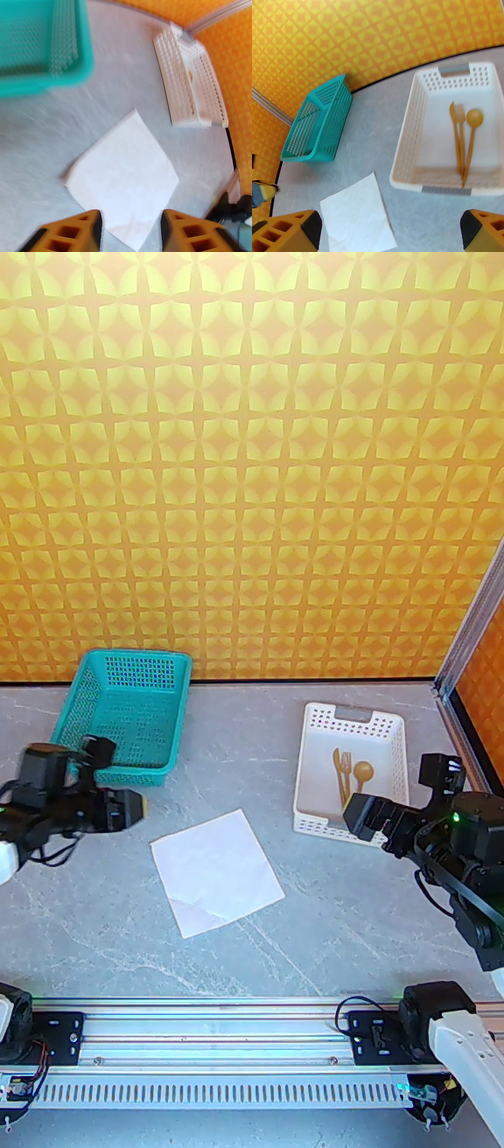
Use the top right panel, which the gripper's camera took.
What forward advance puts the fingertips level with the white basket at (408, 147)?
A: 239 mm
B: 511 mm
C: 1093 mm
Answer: A
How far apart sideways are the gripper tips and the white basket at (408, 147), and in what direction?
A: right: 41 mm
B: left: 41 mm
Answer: A
